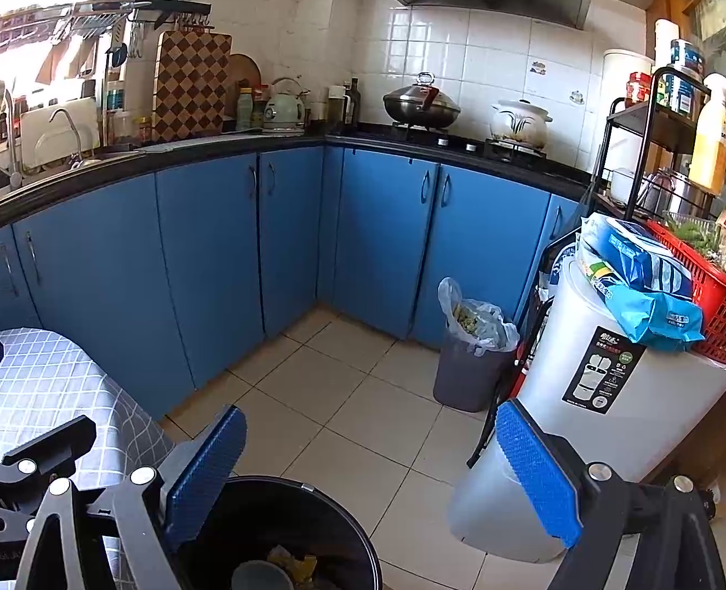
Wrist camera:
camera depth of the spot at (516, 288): 108.8 cm
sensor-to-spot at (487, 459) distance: 63.6 cm
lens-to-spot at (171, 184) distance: 71.3 cm
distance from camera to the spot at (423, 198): 111.8 cm
